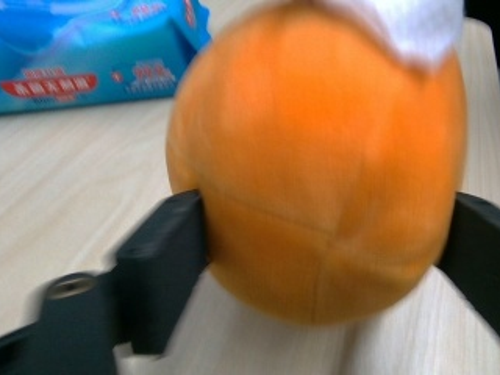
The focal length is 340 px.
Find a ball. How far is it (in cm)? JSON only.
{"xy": [316, 167], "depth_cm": 7.3}
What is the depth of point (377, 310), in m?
0.087
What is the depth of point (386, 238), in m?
0.076
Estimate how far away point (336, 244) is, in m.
0.077
